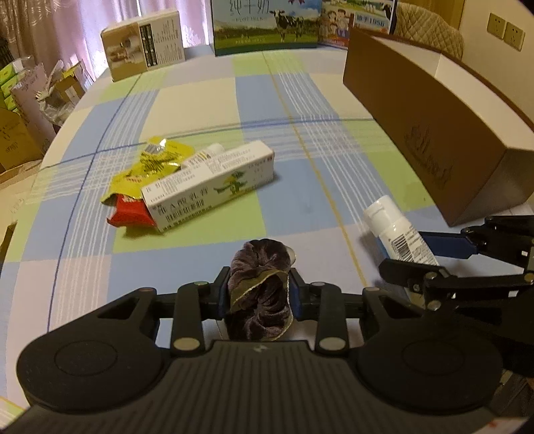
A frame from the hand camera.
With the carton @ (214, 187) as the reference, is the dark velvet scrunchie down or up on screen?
down
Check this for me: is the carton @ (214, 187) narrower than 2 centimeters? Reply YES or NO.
NO
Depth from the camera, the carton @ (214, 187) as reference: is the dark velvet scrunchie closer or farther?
closer
